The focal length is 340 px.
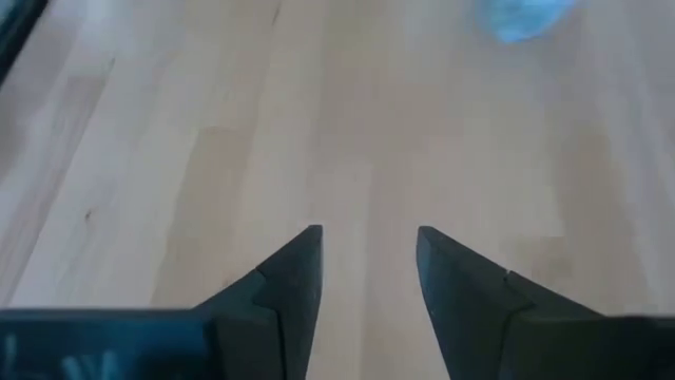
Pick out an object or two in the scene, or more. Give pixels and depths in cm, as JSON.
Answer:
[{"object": "cup", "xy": [523, 16], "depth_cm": 28.1}]

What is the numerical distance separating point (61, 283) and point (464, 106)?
1.066 ft

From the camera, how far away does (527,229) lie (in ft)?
0.794

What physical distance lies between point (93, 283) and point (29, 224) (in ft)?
0.237

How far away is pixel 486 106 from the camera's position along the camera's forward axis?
0.925ft

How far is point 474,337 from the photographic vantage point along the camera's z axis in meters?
0.072

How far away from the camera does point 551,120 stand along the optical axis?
27.6 cm

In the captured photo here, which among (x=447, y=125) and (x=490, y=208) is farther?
(x=447, y=125)

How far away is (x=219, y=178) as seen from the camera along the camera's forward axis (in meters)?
0.259

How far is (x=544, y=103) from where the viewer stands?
0.926 feet

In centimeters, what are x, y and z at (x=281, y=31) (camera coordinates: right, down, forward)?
(-5.0, -14.5, 31.6)

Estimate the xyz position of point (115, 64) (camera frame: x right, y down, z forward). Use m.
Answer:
(-0.196, -0.110, 0.303)

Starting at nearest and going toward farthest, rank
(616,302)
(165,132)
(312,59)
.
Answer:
1. (616,302)
2. (165,132)
3. (312,59)

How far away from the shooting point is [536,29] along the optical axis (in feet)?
0.943

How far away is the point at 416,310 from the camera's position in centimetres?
22.2

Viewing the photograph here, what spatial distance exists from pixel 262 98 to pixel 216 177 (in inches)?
3.06

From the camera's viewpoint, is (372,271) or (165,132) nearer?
(372,271)

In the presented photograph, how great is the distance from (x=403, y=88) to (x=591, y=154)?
15.5 cm
